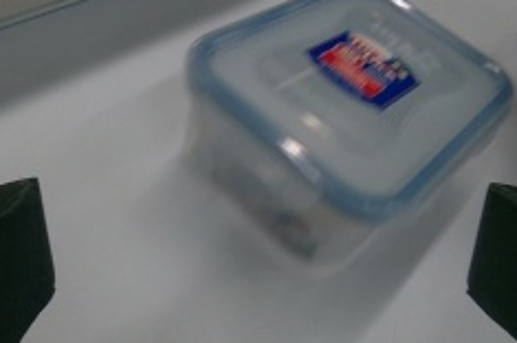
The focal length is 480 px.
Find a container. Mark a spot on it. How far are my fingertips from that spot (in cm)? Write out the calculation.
Where the fingertips would meet: pixel (272, 240), depth ≈ 11.2 cm
Container: pixel (350, 100), depth ≈ 15.8 cm
Ahead = object depth - fingertip depth = 15.8 - 11.2 = 4.6 cm
Right of the fingertips ≈ 3.1 cm
Down from the fingertips ≈ -4.4 cm
Total distance = sqrt(ahead^2 + right^2 + down^2) = sqrt(4.6^2 + 3.1^2 + (-4.4)^2) = 7.1 cm
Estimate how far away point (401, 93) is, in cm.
16.8
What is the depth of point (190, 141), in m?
0.206
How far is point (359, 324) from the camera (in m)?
0.174
